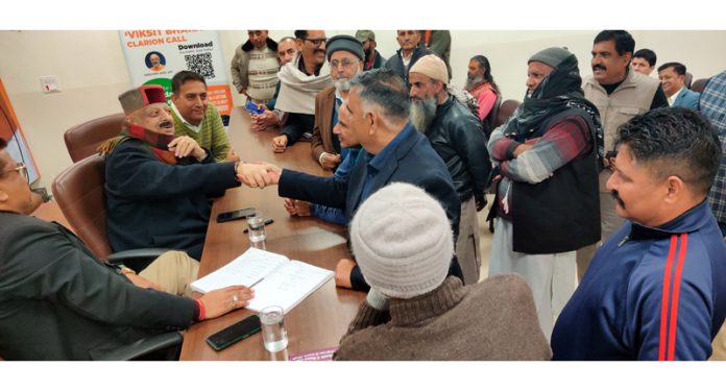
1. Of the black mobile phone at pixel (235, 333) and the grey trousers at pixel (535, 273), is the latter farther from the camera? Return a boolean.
true
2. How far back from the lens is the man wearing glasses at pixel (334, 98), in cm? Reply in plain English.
In camera coordinates, the man wearing glasses at pixel (334, 98) has a depth of 248.7 cm.
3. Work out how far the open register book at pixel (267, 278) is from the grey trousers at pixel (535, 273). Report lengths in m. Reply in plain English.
The real-world distance between the open register book at pixel (267, 278) and the grey trousers at pixel (535, 273) is approximately 1.124 m.
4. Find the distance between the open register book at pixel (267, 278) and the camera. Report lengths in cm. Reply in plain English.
The estimated depth of the open register book at pixel (267, 278) from the camera is 156.0 cm.
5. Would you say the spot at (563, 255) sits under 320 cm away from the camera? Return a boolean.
true
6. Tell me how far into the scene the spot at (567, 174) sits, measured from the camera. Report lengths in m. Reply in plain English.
The distance between the lens and the spot at (567, 174) is 1.870 m.
